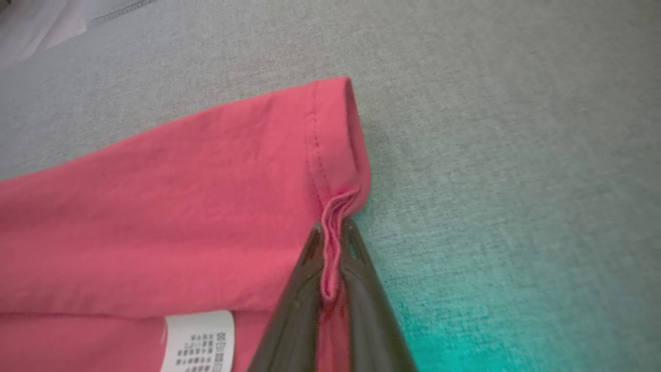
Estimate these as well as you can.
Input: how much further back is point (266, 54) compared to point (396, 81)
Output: 2.2 cm
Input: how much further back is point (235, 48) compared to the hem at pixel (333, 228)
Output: 6.2 cm
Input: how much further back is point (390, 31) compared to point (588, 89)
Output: 3.1 cm
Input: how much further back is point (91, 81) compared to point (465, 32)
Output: 3.4 cm
